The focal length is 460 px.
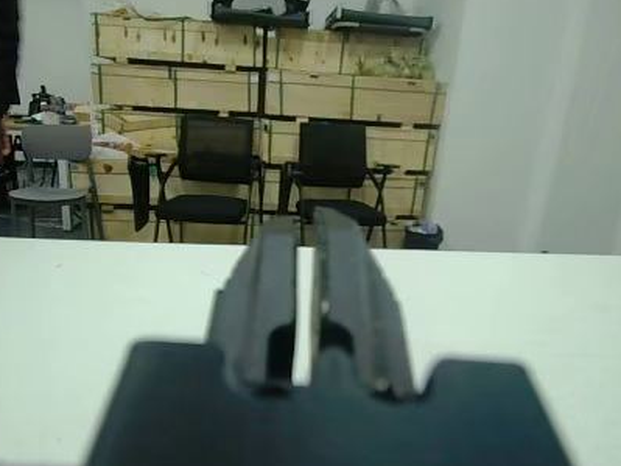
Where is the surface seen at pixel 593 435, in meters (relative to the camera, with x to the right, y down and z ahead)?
(0.185, 0.132, 0.295)

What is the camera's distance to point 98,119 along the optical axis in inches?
108.90

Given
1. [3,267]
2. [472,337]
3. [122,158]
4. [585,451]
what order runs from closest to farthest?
1. [585,451]
2. [472,337]
3. [3,267]
4. [122,158]

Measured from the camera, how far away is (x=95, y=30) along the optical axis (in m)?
2.731

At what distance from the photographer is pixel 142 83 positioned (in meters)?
2.759

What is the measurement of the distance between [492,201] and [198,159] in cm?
164.6

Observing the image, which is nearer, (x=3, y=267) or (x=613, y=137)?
(x=3, y=267)

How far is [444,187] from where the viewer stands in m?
2.637

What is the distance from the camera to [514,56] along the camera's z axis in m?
2.459

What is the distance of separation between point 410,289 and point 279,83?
240.4 centimetres

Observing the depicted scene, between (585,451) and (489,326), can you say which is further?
(489,326)

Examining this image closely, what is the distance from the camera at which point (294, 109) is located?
2767 millimetres

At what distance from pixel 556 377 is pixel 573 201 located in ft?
8.343

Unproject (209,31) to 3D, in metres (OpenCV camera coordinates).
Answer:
(-0.585, -1.153, 2.721)

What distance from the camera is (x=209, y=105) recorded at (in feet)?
9.115

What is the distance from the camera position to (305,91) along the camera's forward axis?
275.0cm

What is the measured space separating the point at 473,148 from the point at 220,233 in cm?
146.9

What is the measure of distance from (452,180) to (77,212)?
2068 millimetres

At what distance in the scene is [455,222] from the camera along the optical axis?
8.756 ft

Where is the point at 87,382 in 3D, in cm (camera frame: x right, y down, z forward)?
(-16.0, 10.8, 31.9)

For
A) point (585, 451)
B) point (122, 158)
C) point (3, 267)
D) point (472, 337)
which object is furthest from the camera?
point (122, 158)

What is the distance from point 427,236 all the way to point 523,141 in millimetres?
722

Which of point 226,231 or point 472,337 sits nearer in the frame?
point 472,337
